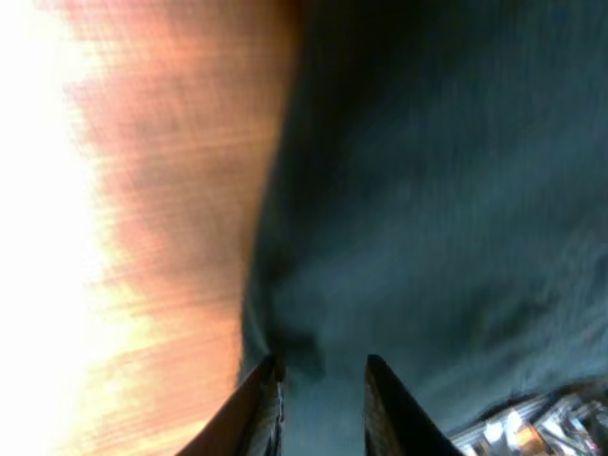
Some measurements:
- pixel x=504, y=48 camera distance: 0.10 metres.
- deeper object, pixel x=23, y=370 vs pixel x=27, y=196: Pixel x=23, y=370.
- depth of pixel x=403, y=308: 0.16 metres.
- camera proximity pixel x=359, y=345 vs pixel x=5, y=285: Pixel x=5, y=285.
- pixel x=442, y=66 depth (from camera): 0.09 metres.
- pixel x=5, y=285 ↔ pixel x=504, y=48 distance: 0.13 metres.
